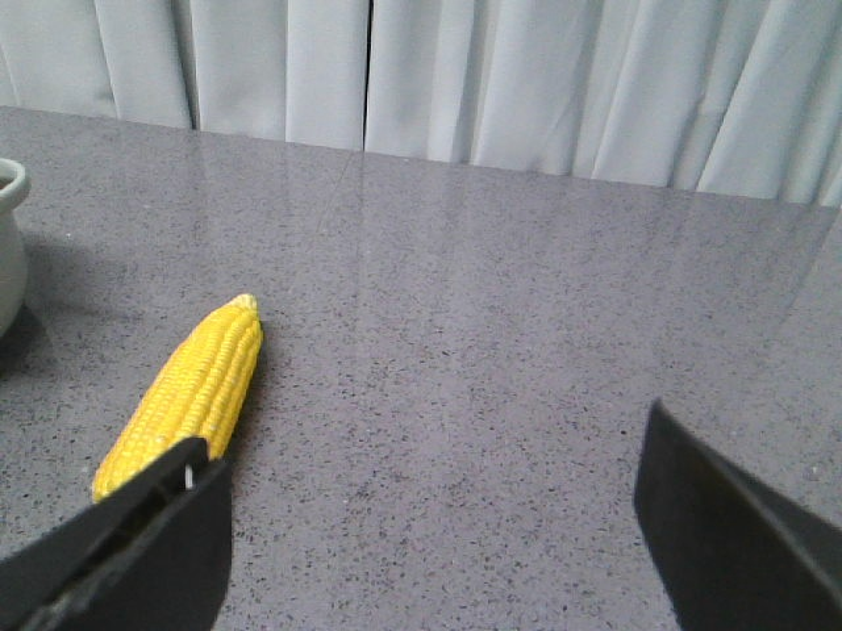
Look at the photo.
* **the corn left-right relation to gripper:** left
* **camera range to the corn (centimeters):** 33.1
